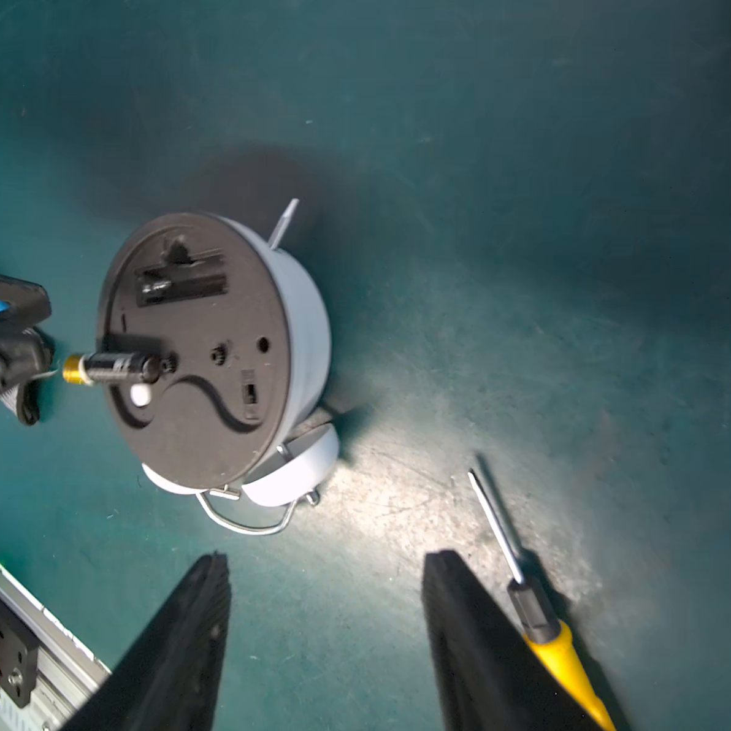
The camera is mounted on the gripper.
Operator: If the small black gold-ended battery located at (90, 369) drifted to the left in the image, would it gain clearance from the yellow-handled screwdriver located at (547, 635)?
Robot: Yes
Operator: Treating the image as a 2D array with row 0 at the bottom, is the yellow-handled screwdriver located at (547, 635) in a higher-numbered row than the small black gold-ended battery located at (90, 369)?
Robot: No
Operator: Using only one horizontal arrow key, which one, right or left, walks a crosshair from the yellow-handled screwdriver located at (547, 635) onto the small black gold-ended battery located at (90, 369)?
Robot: Left
